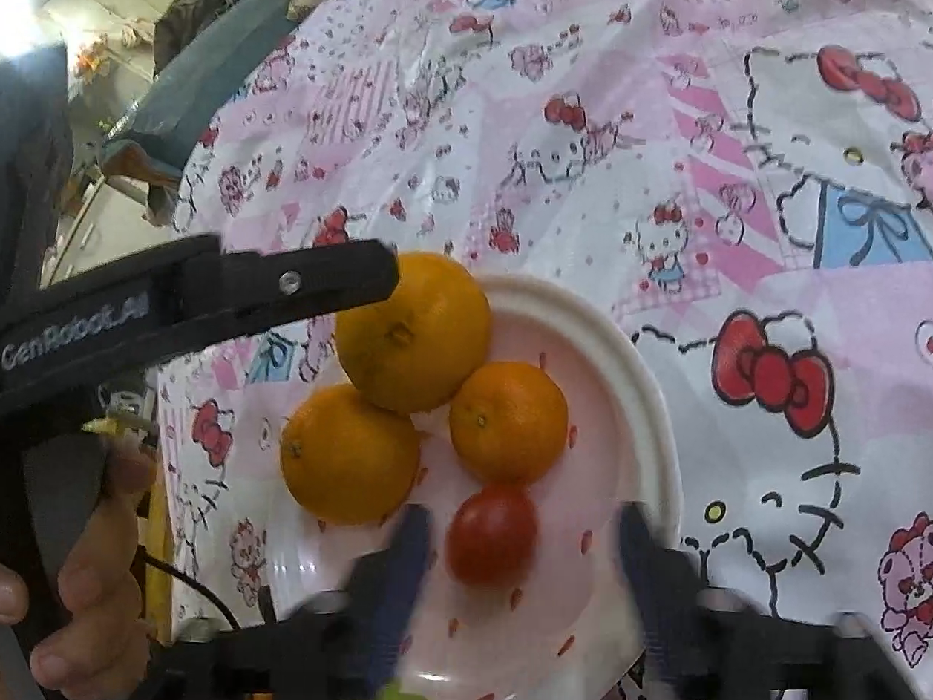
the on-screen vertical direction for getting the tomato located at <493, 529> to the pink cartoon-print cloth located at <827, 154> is up
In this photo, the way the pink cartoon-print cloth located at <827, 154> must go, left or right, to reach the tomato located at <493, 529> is left.
